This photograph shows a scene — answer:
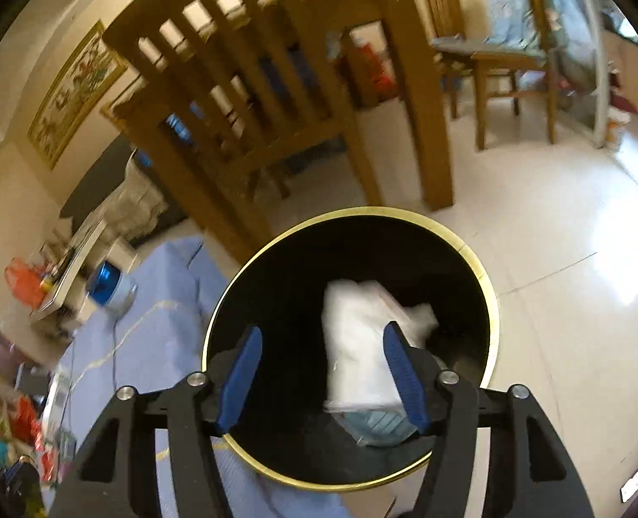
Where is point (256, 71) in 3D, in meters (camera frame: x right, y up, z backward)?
(-0.132, 0.395, -0.430)

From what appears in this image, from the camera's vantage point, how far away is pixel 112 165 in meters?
1.733

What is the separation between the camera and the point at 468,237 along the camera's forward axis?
0.676m

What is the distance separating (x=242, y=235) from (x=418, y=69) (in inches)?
29.17

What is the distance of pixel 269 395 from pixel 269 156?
0.525 m

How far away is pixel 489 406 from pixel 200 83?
66.6 cm

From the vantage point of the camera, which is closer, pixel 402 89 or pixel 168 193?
pixel 402 89

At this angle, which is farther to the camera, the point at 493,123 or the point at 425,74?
the point at 493,123

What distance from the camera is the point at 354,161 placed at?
61.9 cm

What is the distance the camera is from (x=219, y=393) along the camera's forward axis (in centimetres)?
6.9

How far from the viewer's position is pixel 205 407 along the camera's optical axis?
0.063m

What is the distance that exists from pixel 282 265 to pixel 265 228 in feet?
1.761

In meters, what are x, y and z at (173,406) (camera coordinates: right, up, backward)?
(-0.042, -0.043, -0.057)

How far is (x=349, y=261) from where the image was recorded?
0.934 ft

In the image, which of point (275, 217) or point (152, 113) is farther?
point (275, 217)

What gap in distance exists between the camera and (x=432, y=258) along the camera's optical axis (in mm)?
220

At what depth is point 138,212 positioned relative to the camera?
1387 millimetres

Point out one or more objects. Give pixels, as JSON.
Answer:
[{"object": "crumpled white tissue", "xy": [360, 348]}]
